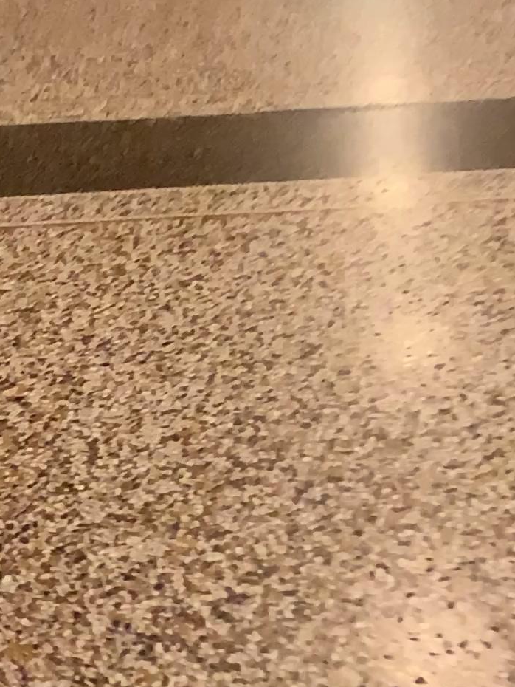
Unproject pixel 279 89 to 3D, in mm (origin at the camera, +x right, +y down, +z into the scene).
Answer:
(66, -794, 3629)

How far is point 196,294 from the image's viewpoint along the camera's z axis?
2576 millimetres

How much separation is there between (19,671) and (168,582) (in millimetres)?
246

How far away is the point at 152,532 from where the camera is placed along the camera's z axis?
6.38ft

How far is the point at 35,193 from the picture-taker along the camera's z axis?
3135 millimetres

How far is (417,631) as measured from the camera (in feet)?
5.58

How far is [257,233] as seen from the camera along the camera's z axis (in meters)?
2.79

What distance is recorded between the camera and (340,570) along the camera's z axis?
1821 mm

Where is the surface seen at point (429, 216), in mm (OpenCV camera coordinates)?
(409, -301, 2777)

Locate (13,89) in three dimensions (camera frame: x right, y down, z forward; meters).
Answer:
(-0.80, -0.83, 3.87)

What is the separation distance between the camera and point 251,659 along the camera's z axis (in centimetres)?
170

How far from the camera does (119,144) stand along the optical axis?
3.37 meters

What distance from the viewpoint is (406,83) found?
3.56 metres

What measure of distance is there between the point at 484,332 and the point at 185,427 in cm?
62
